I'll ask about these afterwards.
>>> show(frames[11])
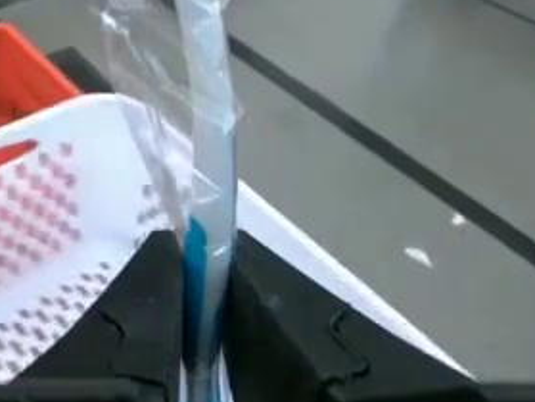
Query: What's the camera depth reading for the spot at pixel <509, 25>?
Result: About 231 centimetres
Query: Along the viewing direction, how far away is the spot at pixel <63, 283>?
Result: About 27 centimetres
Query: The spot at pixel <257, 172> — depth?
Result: About 158 centimetres
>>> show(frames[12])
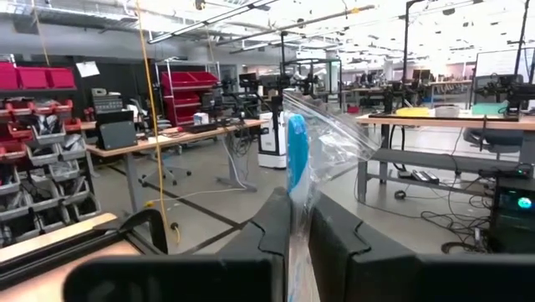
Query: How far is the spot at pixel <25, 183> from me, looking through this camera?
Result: About 171 centimetres
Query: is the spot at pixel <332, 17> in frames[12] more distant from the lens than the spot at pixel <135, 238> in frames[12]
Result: Yes
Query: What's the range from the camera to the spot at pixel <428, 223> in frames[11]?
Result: About 157 centimetres
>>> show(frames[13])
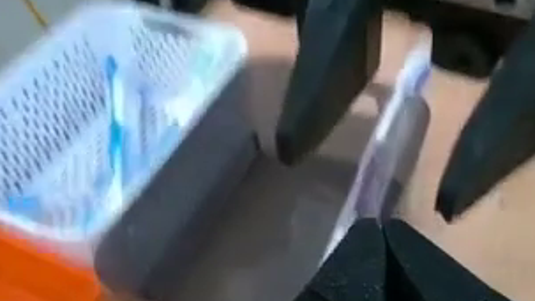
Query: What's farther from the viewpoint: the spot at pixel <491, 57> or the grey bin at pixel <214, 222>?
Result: The grey bin at pixel <214, 222>
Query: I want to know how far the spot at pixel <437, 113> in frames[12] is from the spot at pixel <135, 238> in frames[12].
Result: About 226 centimetres
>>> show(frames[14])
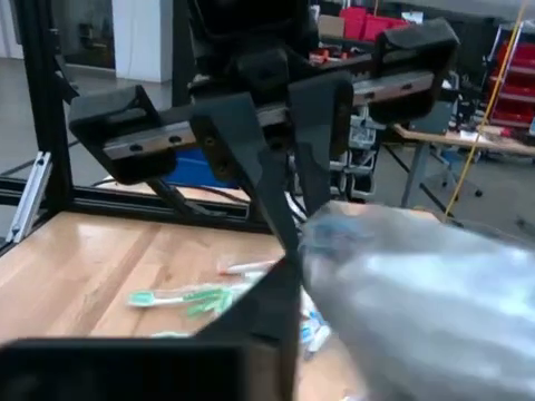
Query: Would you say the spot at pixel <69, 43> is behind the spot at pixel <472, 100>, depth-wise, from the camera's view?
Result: Yes
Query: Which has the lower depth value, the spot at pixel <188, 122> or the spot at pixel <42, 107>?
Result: The spot at pixel <188, 122>
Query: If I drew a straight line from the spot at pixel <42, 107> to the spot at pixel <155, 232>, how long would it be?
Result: About 26 centimetres
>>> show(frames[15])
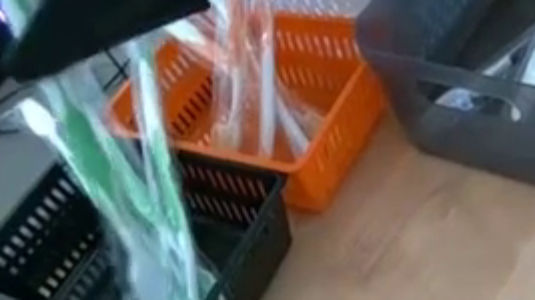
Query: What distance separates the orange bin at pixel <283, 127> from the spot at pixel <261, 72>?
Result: About 3 centimetres
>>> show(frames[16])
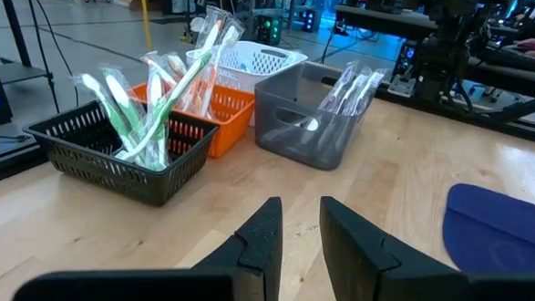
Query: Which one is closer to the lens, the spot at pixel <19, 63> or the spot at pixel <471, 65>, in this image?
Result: The spot at pixel <471, 65>
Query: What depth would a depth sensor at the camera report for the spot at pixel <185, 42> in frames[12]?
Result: About 543 centimetres
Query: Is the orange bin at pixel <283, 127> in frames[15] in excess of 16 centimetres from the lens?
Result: Yes
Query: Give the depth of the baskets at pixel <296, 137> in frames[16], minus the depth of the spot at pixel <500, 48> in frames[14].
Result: -400 centimetres
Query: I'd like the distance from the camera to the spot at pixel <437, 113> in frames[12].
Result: About 209 centimetres
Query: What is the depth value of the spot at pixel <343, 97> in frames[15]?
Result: About 34 centimetres
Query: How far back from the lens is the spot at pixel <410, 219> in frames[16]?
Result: About 32 centimetres
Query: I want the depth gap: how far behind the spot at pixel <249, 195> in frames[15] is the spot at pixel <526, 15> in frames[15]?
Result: About 6 centimetres
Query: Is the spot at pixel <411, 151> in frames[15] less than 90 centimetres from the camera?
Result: Yes
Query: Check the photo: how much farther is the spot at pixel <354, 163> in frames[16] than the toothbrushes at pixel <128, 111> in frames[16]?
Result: About 7 centimetres
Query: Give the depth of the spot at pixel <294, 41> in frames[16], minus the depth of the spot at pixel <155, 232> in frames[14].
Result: 432 centimetres
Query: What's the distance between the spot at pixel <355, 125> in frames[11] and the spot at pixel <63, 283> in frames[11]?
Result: About 156 centimetres
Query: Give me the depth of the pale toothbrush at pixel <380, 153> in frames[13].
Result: About 35 centimetres
